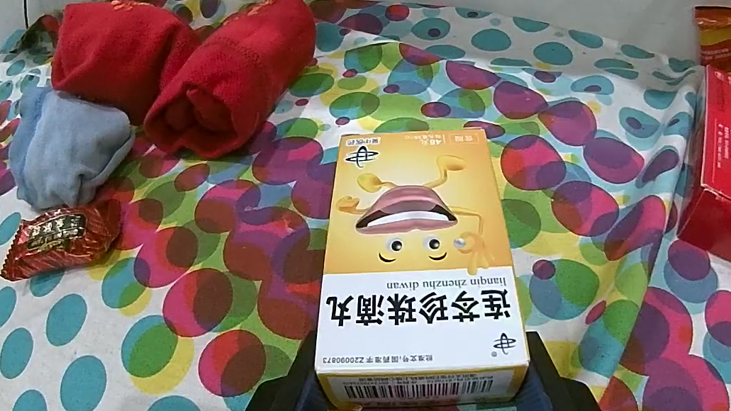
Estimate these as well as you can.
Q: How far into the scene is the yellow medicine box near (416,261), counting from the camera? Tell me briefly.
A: Looks like 11.4 cm.
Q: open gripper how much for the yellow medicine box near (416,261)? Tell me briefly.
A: Approximately 5.0 cm.
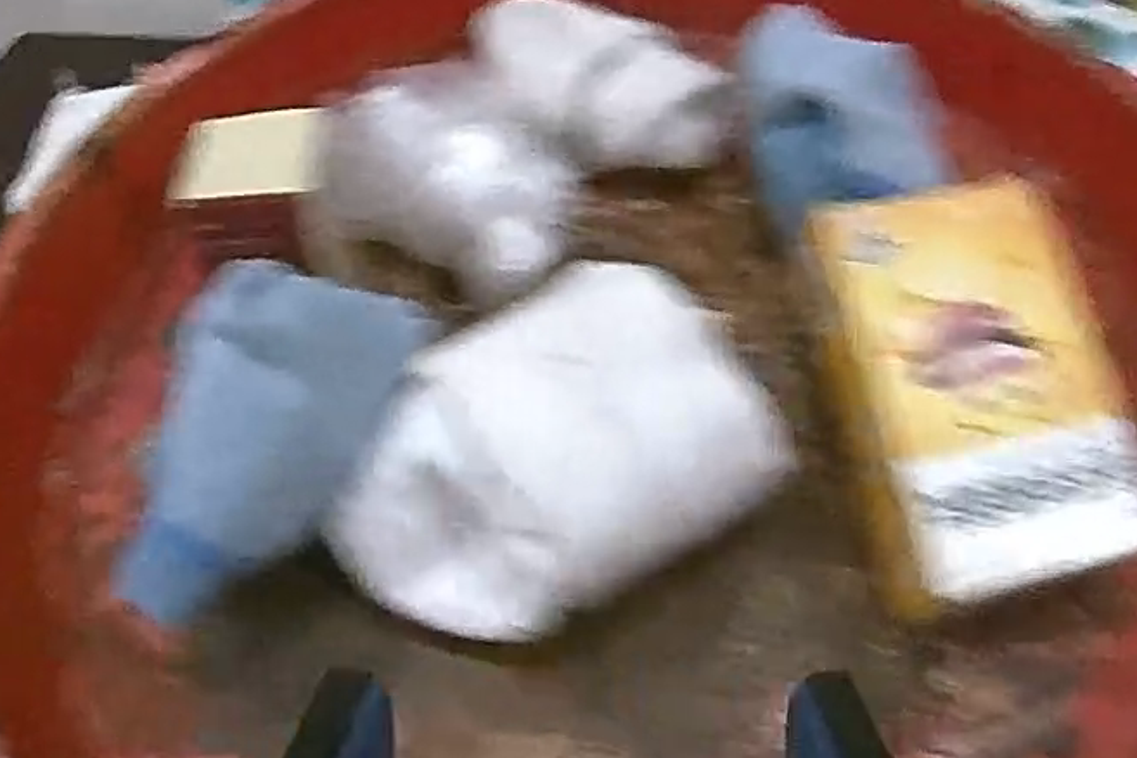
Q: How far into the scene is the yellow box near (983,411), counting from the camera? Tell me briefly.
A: Looks like 19.8 cm.
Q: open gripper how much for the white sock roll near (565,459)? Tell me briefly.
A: Approximately 5.8 cm.
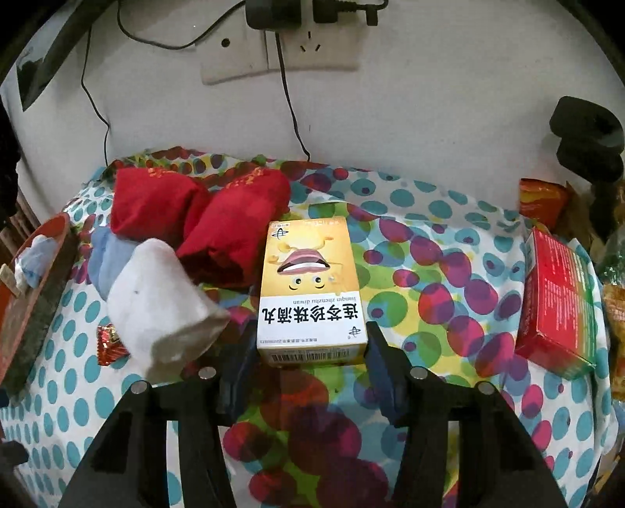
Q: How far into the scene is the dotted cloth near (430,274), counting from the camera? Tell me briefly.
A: Looks like 15.1 cm.
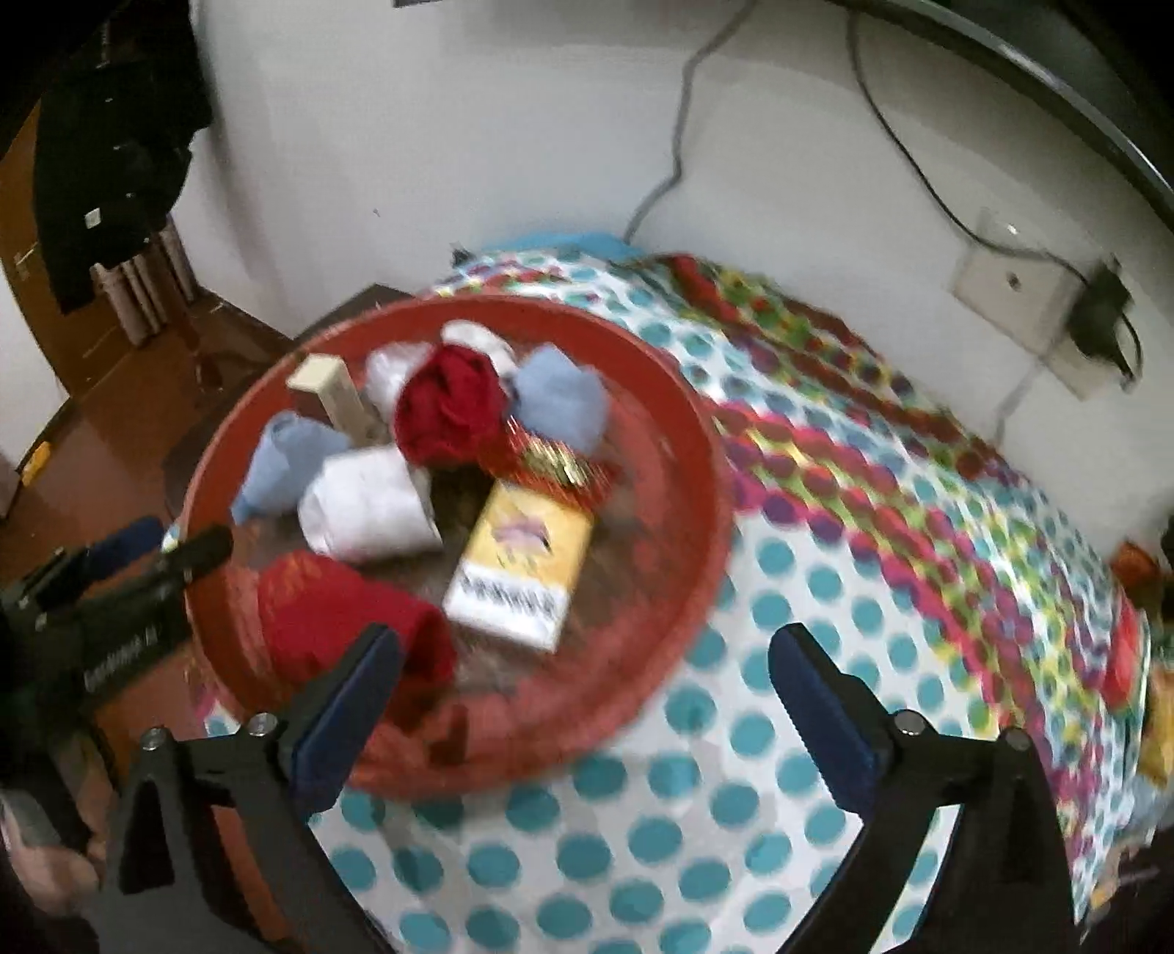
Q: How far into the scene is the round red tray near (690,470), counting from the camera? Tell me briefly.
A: Looks like 25.5 cm.
